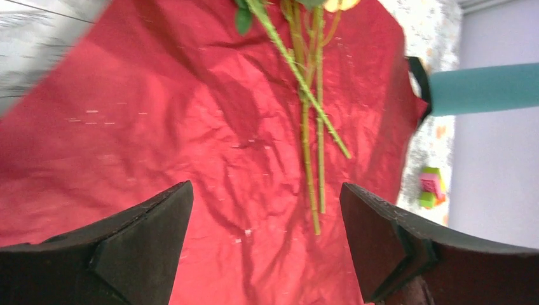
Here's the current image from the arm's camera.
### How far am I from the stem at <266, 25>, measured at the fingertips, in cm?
~20.3 cm

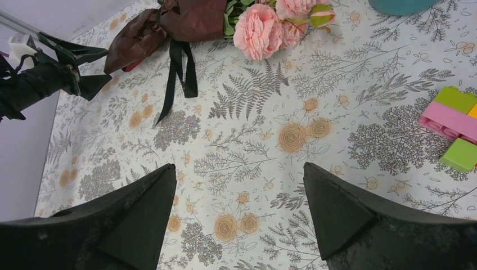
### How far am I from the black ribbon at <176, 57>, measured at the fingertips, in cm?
~43.5 cm

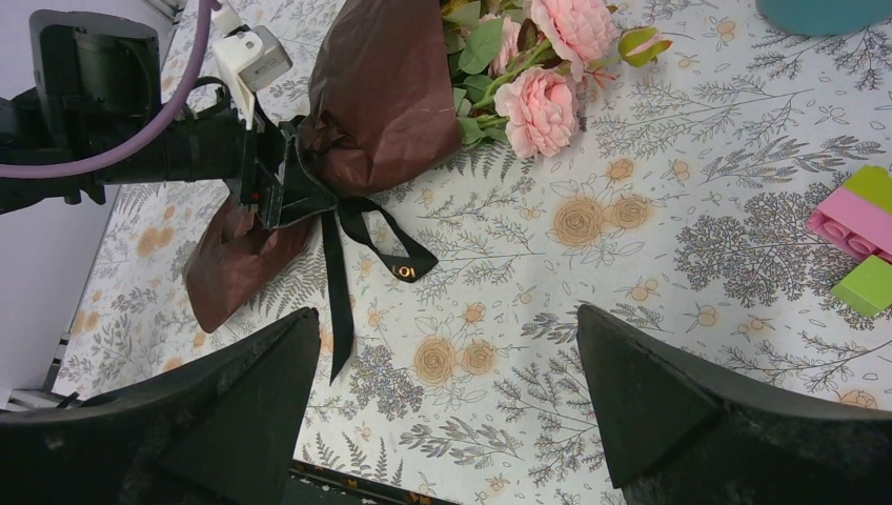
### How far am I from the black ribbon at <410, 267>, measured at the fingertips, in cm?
~28.7 cm

